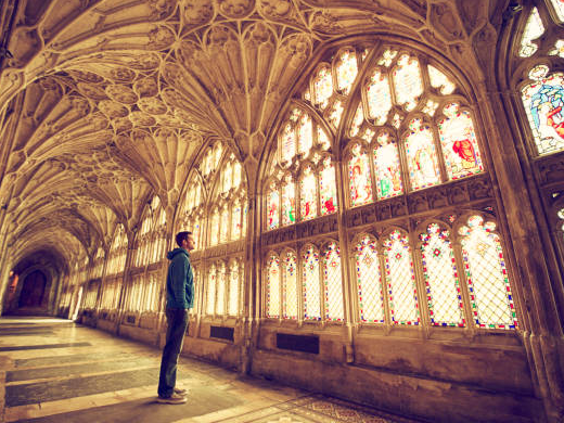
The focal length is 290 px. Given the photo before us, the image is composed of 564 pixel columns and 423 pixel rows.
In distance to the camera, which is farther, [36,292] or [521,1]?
[36,292]

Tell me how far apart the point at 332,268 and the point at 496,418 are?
12.3ft

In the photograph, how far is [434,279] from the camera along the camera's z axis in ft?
17.8

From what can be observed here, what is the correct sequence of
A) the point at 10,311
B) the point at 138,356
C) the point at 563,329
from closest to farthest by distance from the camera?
1. the point at 563,329
2. the point at 138,356
3. the point at 10,311

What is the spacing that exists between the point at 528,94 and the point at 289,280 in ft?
20.7

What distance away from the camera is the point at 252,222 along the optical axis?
30.4ft

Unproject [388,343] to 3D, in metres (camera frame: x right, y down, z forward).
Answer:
(1.99, 2.47, 5.53)

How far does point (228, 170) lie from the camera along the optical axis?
474 inches

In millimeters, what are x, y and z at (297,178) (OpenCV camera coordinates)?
(454, -988, 8674)

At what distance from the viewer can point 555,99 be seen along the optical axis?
4.75 m

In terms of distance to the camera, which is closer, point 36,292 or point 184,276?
point 184,276

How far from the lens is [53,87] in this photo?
10.5m

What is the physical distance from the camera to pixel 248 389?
5.98 meters

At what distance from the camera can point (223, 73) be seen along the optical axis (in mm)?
9614

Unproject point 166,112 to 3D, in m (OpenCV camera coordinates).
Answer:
(-4.66, -4.00, 11.51)

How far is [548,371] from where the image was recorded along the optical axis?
3831 millimetres

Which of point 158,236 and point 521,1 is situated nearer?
point 521,1

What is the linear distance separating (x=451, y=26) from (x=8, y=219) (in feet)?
73.9

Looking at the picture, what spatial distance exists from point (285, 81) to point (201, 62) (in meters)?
2.82

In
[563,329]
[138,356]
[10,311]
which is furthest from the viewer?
[10,311]

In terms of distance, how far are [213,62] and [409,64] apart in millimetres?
5940

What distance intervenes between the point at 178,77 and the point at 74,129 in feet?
19.0

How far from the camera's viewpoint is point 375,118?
23.6 ft
